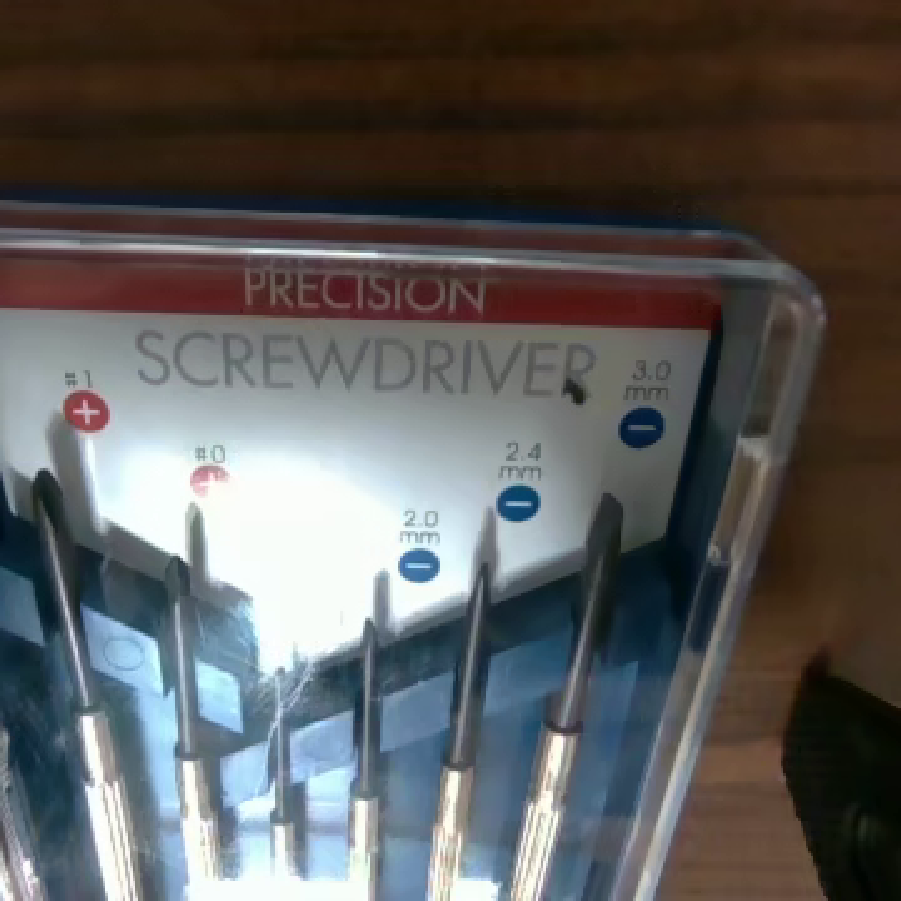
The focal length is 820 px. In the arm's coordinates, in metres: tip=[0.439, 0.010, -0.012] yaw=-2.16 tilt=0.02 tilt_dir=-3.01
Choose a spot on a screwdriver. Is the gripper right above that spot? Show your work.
Screwdriver: pixel (604, 546)
Spot straight below the gripper: (391, 745)
Error right in the picture: about 0.020 m
Error up in the picture: about 0.029 m
Picture right, in the arm's axes = (cos(yaw), sin(yaw)) = (cos(-2.16), sin(-2.16)) = (-0.556, -0.831)
Picture up, in the arm's axes = (-sin(yaw), cos(yaw)) = (0.831, -0.556)
Move = error right * picture right + error up * picture up = 0.020 * (-0.556, -0.831) + 0.029 * (0.831, -0.556) = (0.013, -0.033) m
Goal = tip + move = (0.439, 0.010) + (0.013, -0.033) = (0.452, -0.023) m
Distance to move = sqrt(0.013^2 + (-0.033)^2) = 0.035 m
Lined up (within 0.02 m)? 0.035 >= 0.02, so no
